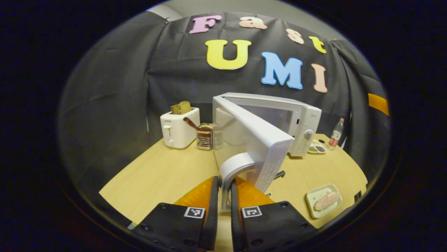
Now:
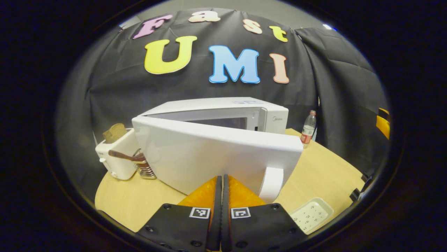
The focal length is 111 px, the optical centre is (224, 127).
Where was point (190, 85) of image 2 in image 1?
[246, 82]
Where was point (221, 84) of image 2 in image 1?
[270, 86]
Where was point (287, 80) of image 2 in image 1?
[325, 90]
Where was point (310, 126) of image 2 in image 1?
[338, 131]
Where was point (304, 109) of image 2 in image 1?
[337, 118]
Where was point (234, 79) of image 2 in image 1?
[282, 83]
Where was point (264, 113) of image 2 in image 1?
[305, 110]
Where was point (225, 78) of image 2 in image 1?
[274, 81]
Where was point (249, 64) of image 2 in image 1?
[294, 72]
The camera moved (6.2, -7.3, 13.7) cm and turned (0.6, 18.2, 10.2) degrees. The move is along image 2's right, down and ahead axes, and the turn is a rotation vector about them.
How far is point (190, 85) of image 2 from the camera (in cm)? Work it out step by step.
Match in image 1: (246, 82)
Lens distortion: too large to triangulate
Depth by eye: about 61.9 cm
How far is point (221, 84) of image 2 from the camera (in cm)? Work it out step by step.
Match in image 1: (270, 86)
Lens distortion: too large to triangulate
Depth by eye: about 67.5 cm
